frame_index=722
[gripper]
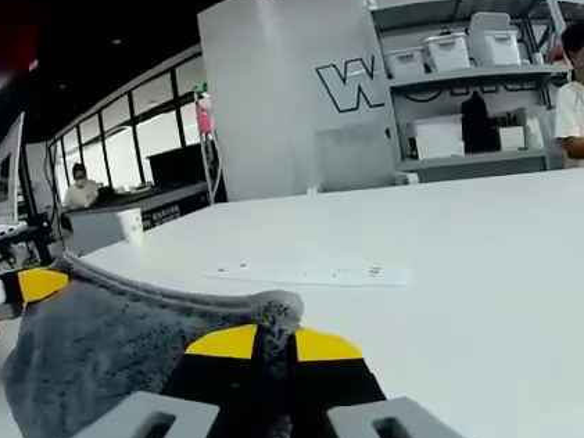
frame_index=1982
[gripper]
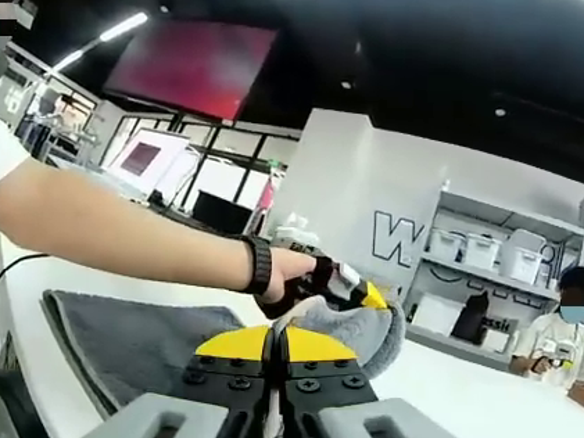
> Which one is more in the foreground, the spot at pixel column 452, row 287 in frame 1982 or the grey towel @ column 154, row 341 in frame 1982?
Closer: the grey towel @ column 154, row 341 in frame 1982
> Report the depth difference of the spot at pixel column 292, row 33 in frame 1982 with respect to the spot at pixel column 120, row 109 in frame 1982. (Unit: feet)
Around -8.5 feet, I think.
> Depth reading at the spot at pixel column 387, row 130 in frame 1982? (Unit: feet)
Its depth is about 10.3 feet.
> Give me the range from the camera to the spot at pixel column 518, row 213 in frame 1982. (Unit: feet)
The spot at pixel column 518, row 213 in frame 1982 sits about 6.1 feet away.
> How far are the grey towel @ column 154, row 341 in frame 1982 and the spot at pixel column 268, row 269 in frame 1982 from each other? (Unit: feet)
Best guess: 0.5 feet.
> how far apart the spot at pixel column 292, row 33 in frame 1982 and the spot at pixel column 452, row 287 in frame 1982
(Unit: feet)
Just about 9.3 feet.
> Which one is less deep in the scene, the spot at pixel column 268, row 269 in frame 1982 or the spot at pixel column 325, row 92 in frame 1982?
The spot at pixel column 268, row 269 in frame 1982 sits closer.
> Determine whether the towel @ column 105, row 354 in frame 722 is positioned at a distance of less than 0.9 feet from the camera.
Yes
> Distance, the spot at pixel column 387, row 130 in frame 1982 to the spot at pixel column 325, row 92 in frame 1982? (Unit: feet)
They're about 2.8 feet apart.
